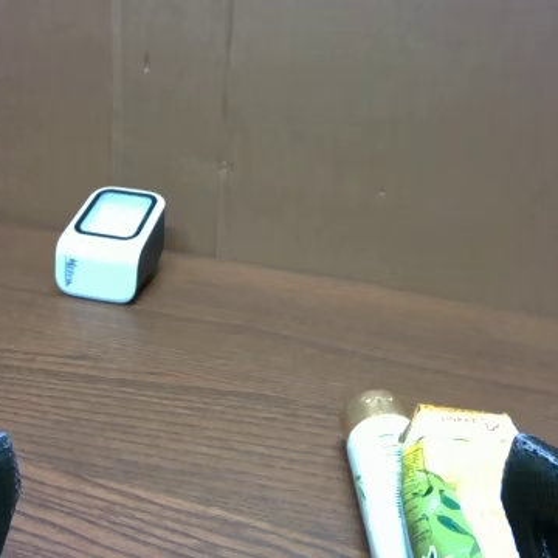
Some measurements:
The depth of the tube at pixel [374, 419] is 329mm.
The lateral correction needed for the tube at pixel [374, 419] is to the right.
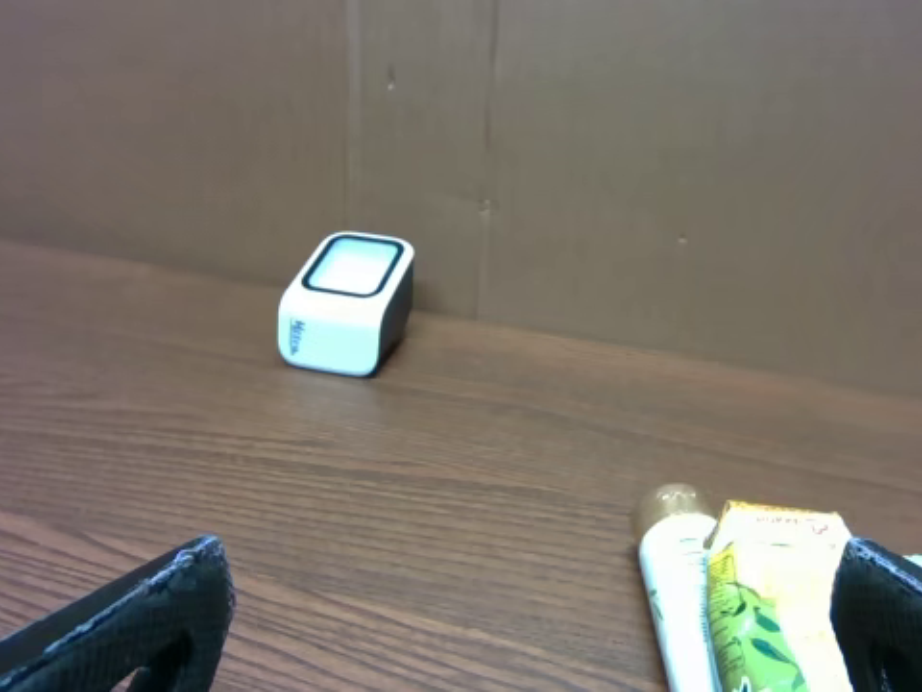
The depth of the tube at pixel [673, 519] is 328mm.
The lateral correction needed for the tube at pixel [673, 519] is to the right.
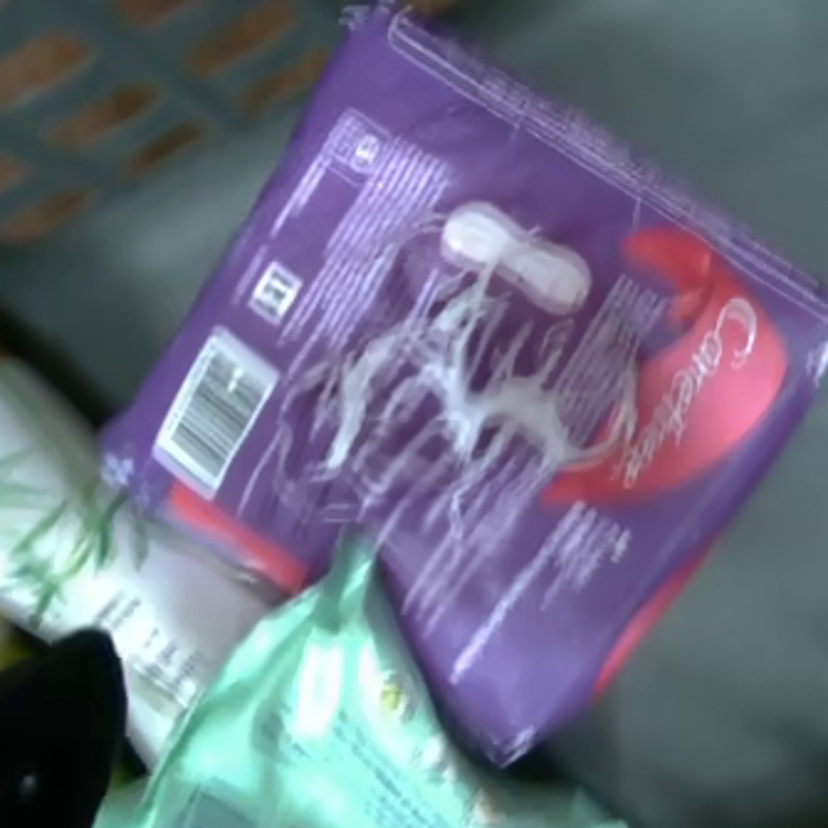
The depth of the white barcode at pixel [233, 379] is 175mm.
The lateral correction needed for the white barcode at pixel [233, 379] is to the left.
